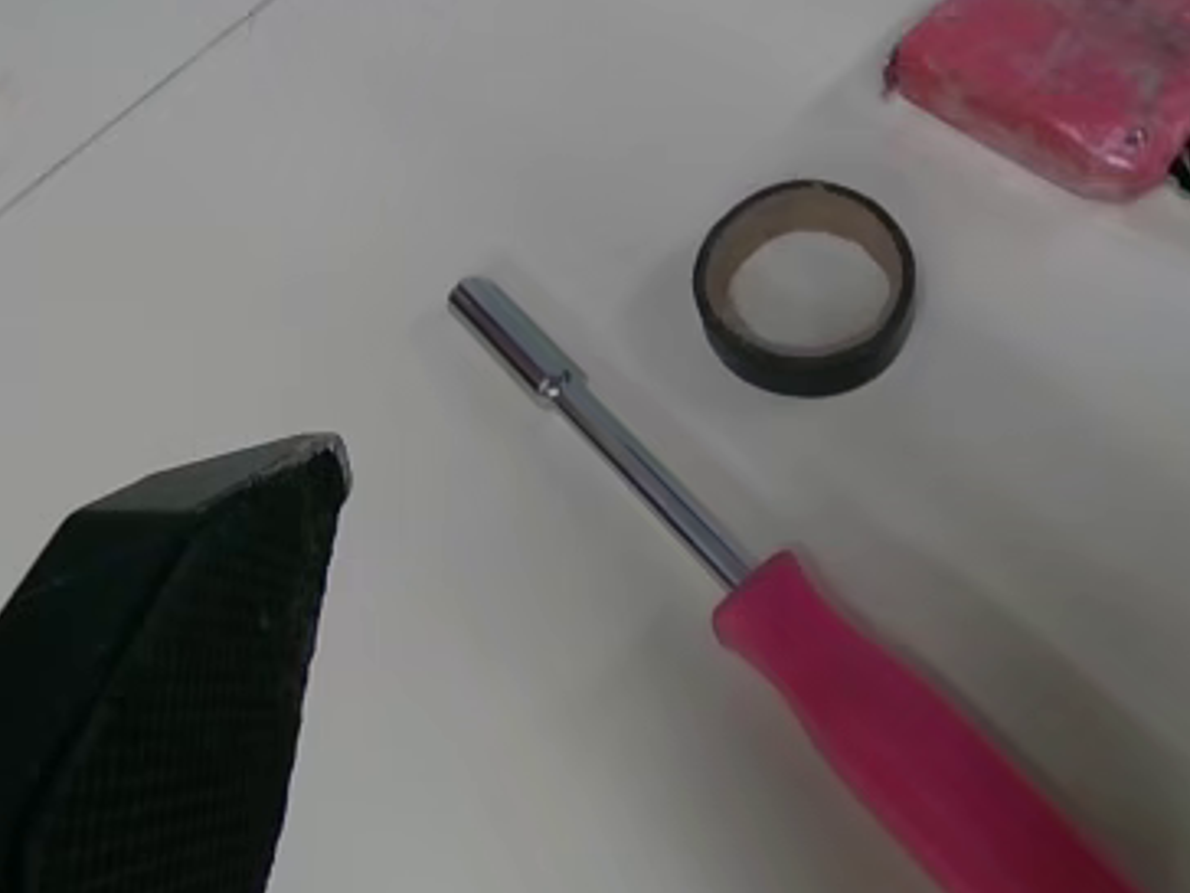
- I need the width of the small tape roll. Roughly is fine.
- 0.04 meters
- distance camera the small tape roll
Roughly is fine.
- 0.26 meters
